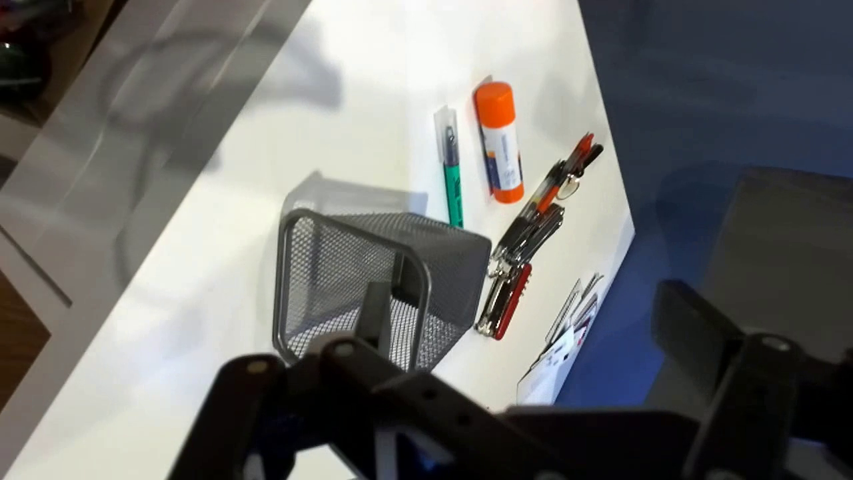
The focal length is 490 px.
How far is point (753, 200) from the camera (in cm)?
73.6
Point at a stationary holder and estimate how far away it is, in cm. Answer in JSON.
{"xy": [354, 257], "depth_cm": 32.4}
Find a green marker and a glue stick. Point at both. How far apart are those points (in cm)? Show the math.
Green marker: pixel (451, 155), depth ≈ 36.3 cm
Glue stick: pixel (493, 95), depth ≈ 36.4 cm
Gap in the image plane ≈ 5.5 cm
Depth gap = 36.4 − 36.3 = 0.1 cm
Distance = √(gap in the image plane² + depth gap²) = √(5.5² + 0.1²) = 5.5 cm
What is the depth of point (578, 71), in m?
0.490
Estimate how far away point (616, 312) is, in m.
0.875
